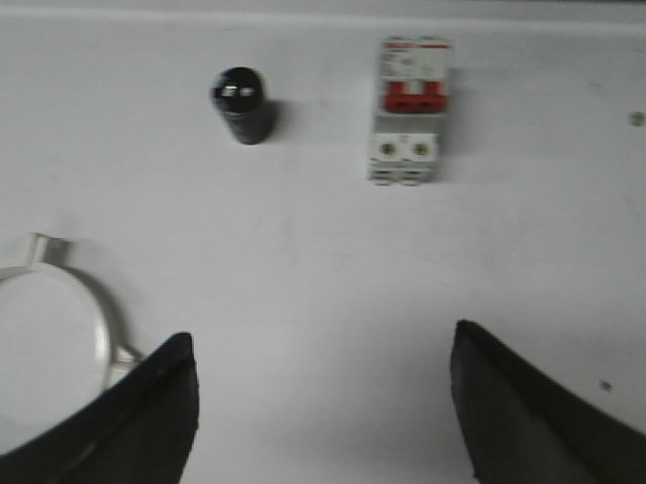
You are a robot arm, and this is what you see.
Q: Putting the breaker and the black cylinder seen at (240, 103) in a lunchbox without changing their sideways order in the image, on which side does the black cylinder seen at (240, 103) end up: right or left?
(1) right (2) left
A: 2
Q: Turn the picture a quarter turn counterclockwise: would the black cylinder seen at (240, 103) be below or above the breaker?
(1) below (2) above
A: 1
